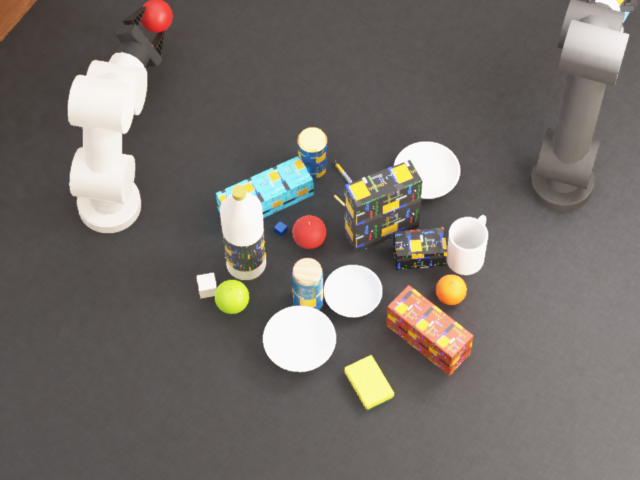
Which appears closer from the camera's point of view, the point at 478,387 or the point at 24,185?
the point at 478,387

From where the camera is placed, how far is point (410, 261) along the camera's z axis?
138.98 inches

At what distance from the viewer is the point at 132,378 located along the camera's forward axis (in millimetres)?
3436

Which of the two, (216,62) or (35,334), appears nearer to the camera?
(35,334)

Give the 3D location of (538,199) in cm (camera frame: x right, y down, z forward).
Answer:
(49.6, -9.2, 363.2)

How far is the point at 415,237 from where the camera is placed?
11.570 feet

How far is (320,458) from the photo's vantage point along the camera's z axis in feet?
10.967

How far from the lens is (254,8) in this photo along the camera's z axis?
391.9 centimetres

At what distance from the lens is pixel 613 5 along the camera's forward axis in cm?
354.6

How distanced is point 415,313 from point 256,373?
14.39 inches

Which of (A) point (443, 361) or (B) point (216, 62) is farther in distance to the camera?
(B) point (216, 62)

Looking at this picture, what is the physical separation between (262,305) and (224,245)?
161 millimetres

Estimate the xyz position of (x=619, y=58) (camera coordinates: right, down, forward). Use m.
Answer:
(0.599, -0.363, 3.203)

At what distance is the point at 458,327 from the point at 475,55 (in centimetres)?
78.2

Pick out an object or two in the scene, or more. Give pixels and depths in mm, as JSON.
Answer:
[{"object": "mug", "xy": [467, 245], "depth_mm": 3585}, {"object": "box", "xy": [276, 186], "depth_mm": 3586}]

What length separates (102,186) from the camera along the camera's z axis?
3.479 m

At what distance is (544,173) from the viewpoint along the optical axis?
3544 mm

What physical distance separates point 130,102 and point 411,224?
2.239 feet
